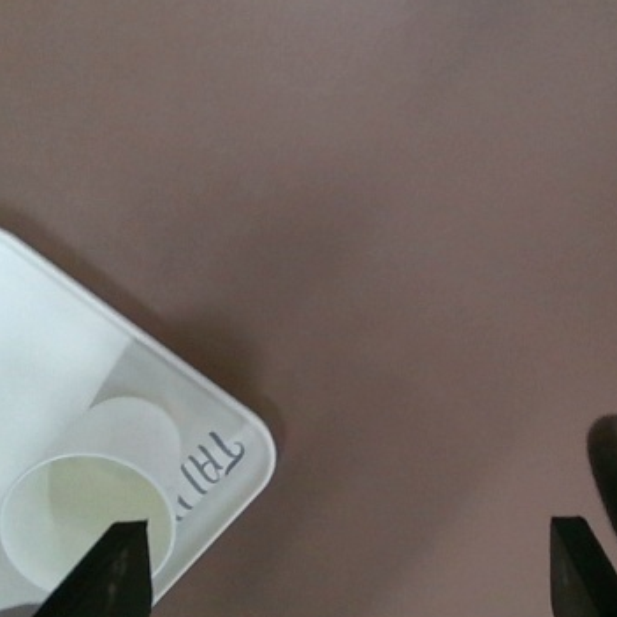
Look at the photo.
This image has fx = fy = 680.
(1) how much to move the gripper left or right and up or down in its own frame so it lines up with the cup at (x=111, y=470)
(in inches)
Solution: 4.6 left and 1.7 down
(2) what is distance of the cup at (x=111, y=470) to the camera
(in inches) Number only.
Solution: 12.2
